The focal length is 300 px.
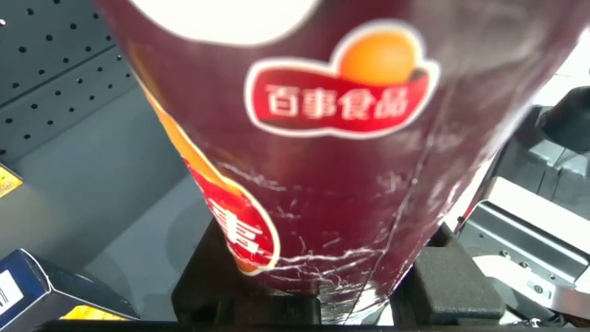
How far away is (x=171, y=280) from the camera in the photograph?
24.5 cm

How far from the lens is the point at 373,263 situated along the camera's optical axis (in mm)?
61

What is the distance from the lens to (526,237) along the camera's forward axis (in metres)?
0.394

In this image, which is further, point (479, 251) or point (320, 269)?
point (479, 251)

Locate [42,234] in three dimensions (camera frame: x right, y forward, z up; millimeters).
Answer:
(-223, 263, -58)

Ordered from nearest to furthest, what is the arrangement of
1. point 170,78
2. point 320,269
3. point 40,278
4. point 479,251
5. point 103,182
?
point 170,78 < point 320,269 < point 40,278 < point 103,182 < point 479,251

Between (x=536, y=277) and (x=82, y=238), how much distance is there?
1.635ft

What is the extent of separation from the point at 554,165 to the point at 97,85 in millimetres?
631

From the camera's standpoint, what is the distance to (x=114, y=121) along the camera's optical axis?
34.6 centimetres

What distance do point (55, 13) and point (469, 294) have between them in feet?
1.279

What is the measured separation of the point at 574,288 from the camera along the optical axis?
36.9 centimetres

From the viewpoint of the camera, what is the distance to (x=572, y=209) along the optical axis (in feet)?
1.331

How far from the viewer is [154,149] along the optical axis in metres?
0.324

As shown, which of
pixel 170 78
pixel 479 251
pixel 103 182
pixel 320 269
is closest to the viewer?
pixel 170 78

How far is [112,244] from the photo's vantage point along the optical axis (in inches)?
10.27

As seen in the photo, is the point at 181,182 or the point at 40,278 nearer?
the point at 40,278

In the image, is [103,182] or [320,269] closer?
[320,269]

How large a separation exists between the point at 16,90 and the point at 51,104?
0.099ft

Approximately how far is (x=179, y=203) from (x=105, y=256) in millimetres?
74

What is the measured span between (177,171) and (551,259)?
468 mm

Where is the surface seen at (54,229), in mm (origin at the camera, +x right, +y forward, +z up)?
(-215, 266, -54)

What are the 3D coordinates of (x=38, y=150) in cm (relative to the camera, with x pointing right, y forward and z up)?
(-27.3, 31.7, 1.9)

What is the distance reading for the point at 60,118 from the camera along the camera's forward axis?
32.6cm
